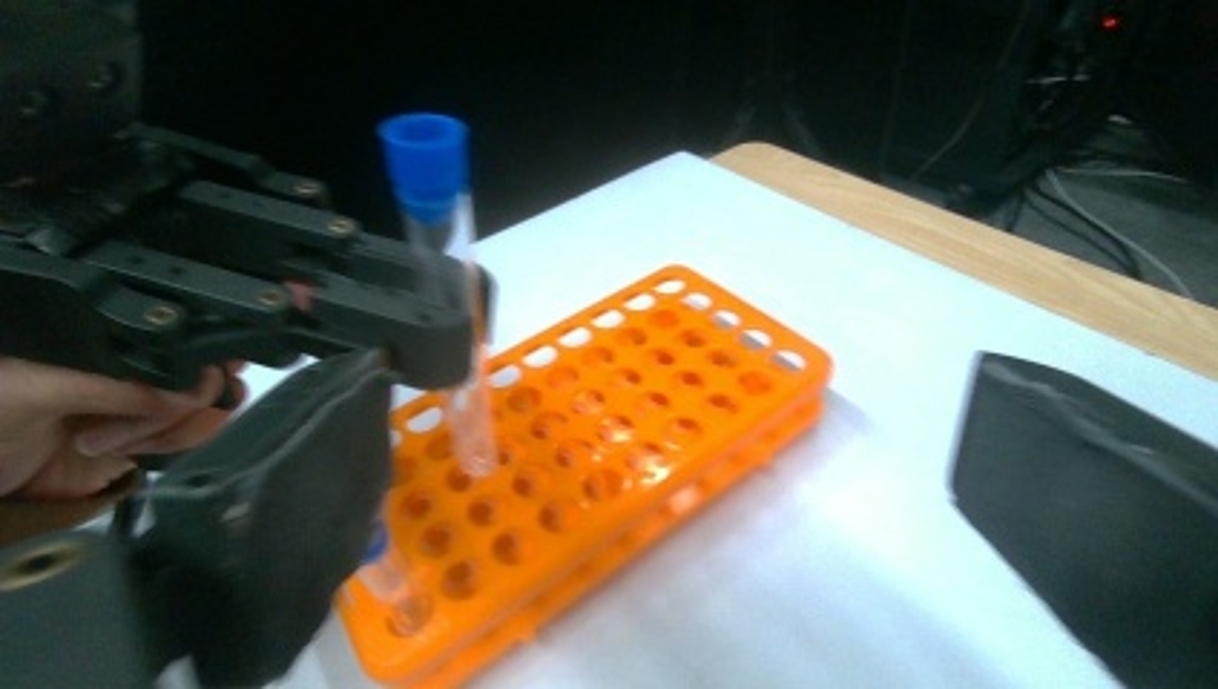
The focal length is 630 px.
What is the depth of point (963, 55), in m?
1.26
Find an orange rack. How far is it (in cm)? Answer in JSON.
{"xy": [633, 432], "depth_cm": 28.7}
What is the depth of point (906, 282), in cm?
41.7
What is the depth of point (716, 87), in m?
1.50
